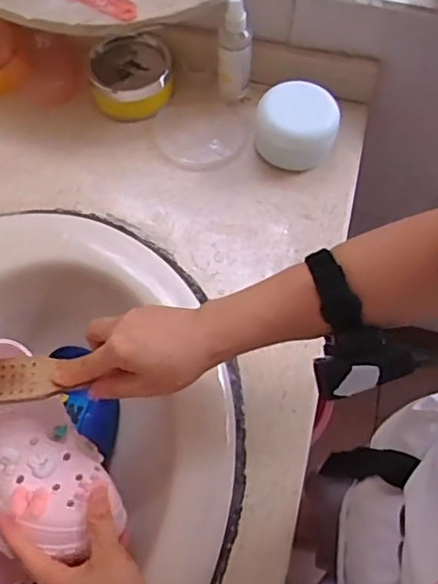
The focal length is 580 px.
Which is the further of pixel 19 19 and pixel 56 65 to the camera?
pixel 56 65

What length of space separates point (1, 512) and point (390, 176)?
2.032 feet

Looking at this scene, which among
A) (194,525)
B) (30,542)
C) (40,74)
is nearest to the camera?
(30,542)

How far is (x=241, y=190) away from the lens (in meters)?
0.640

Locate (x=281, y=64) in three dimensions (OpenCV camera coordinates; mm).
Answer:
(76, -276, 673)

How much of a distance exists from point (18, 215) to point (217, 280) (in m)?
0.234

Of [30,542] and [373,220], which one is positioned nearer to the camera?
[30,542]

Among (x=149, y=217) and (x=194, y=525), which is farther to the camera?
(x=149, y=217)

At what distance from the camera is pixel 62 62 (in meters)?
0.665

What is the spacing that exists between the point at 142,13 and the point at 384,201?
0.451m

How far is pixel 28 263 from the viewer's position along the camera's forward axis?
0.580 meters

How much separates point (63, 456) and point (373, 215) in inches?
22.36

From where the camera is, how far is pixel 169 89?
2.165ft

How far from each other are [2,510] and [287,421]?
0.249 metres

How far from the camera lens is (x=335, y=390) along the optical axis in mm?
431

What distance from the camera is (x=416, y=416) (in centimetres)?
50.6

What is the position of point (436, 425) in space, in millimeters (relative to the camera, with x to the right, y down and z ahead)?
(168, 101, 472)

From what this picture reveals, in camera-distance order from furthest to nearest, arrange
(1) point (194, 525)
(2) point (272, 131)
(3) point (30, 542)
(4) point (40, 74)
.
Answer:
(4) point (40, 74)
(2) point (272, 131)
(1) point (194, 525)
(3) point (30, 542)

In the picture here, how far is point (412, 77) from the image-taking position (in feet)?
2.113

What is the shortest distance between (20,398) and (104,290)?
16.3 cm

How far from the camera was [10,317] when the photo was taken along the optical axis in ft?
2.014

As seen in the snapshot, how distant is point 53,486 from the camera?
19.23 inches

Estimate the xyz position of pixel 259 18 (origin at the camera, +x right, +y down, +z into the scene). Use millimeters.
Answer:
(46, -312, 625)
